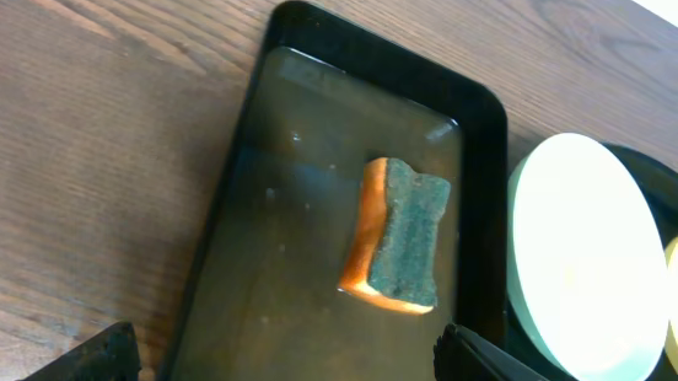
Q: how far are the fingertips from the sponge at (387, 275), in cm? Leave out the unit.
14.9

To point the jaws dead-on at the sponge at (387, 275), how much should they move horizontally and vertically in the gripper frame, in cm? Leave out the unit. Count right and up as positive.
5.8, -6.8

